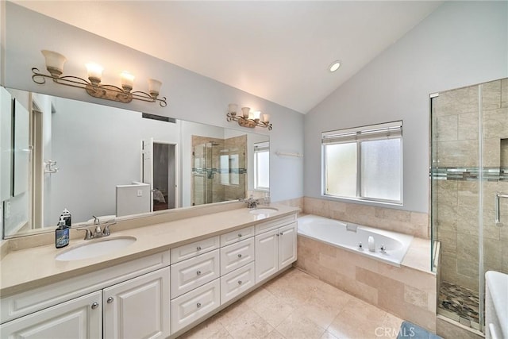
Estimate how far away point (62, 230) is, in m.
1.26
